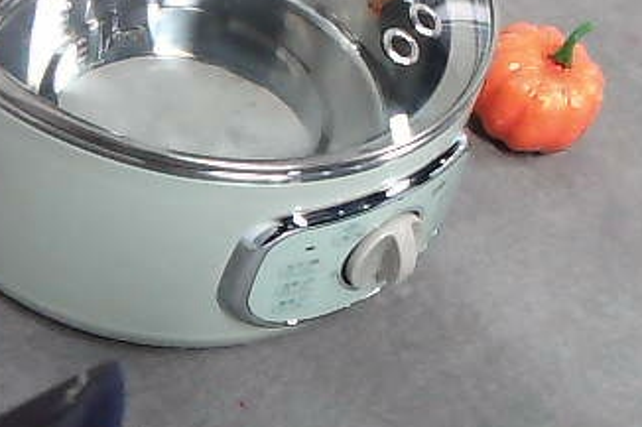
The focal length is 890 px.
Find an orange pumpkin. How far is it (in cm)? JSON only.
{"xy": [538, 101], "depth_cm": 52.3}
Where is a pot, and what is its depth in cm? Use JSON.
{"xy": [184, 28], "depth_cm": 48.5}
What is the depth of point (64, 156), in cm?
29.6
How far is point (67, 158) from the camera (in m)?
0.296
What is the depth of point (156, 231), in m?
0.316
